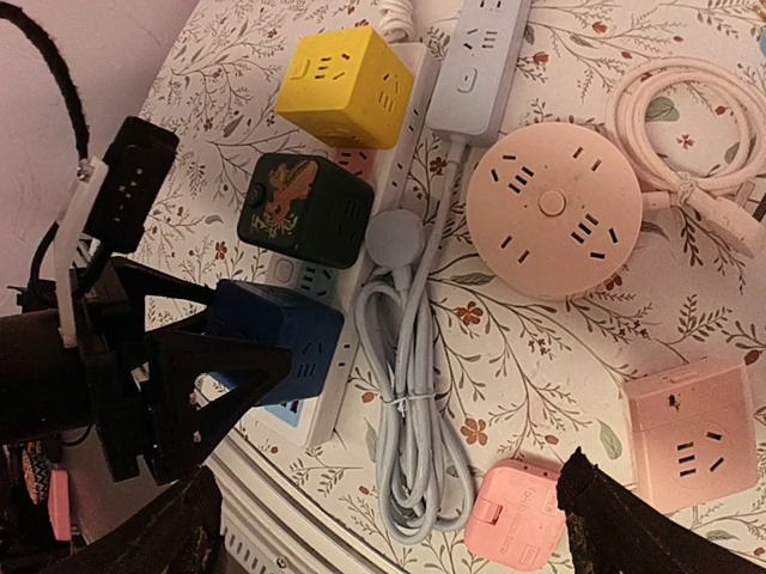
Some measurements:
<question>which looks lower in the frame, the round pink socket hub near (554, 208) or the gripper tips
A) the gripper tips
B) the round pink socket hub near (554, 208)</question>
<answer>A</answer>
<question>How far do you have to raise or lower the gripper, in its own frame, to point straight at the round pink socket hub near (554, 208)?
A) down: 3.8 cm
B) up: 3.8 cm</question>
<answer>B</answer>
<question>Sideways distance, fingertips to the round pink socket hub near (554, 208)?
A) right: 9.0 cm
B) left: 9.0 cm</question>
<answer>A</answer>
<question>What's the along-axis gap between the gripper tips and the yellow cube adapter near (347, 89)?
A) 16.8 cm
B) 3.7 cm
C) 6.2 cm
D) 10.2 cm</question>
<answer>A</answer>
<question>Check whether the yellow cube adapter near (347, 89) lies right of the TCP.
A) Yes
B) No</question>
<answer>B</answer>
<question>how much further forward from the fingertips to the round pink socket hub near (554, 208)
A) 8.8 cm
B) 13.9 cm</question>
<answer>B</answer>
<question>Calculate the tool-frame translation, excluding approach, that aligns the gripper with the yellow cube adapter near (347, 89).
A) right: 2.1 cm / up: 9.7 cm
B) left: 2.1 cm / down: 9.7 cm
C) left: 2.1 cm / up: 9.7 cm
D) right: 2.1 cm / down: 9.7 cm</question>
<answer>C</answer>
